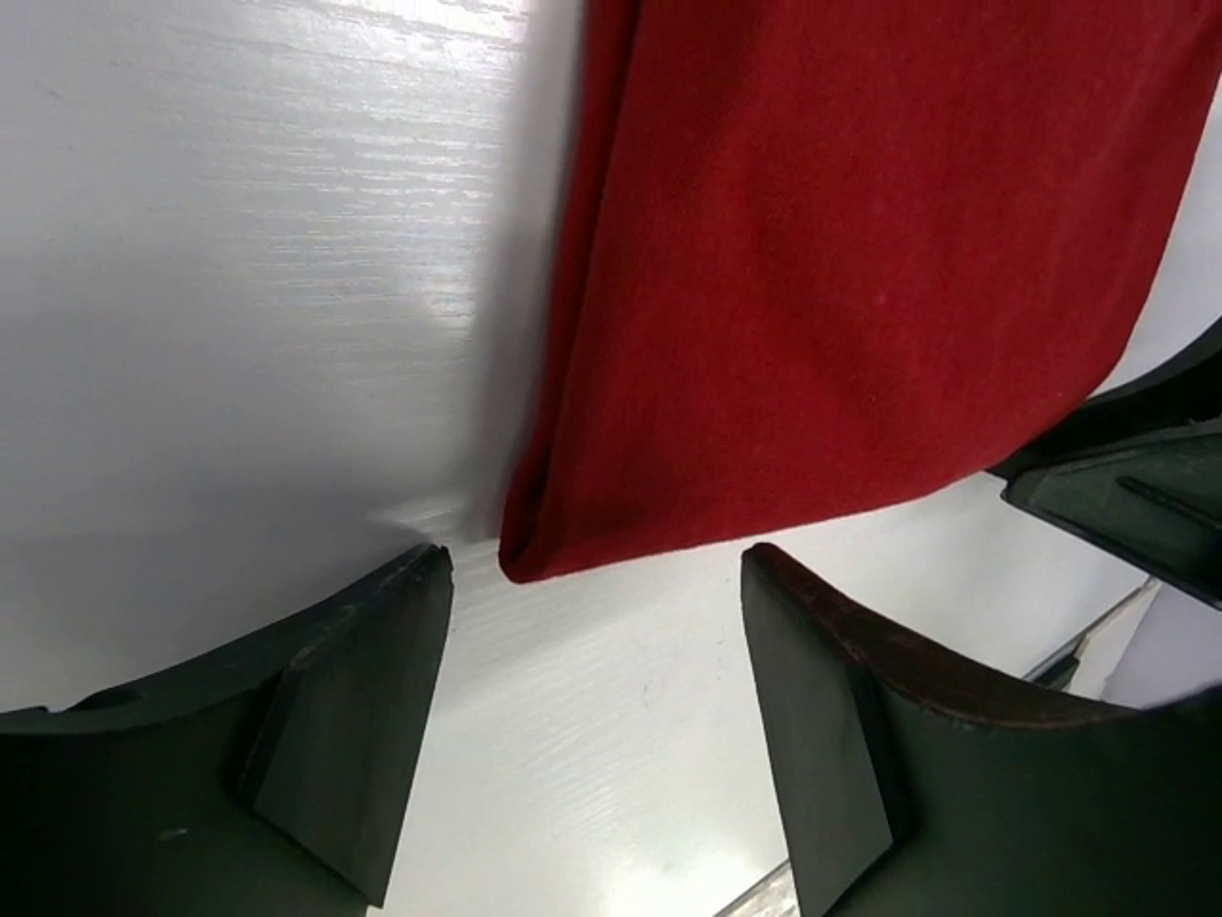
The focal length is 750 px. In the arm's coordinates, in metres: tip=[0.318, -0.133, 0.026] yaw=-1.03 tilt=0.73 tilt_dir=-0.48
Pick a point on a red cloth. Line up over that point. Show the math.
Red cloth: pixel (863, 237)
Going straight down, the gripper lands at: (581, 546)
Gap right in the picture ≈ 0.066 m
Gap up in the picture ≈ 0.052 m
Picture right, in the arm's axes = (cos(yaw), sin(yaw)) = (cos(-1.03), sin(-1.03)) = (0.515, -0.857)
Picture up, in the arm's axes = (-sin(yaw), cos(yaw)) = (0.857, 0.515)
Move = gap right × picture right + gap up × picture up = 0.066 × (0.515, -0.857) + 0.052 × (0.857, 0.515) = (0.079, -0.030) m
New position = tip + move = (0.318, -0.133) + (0.079, -0.030) = (0.397, -0.163) m
Distance to move = √(0.079² + (-0.030)²) = 0.085 m
Lined up before the move (within 0.02 m)? 0.085 ≥ 0.02, so no
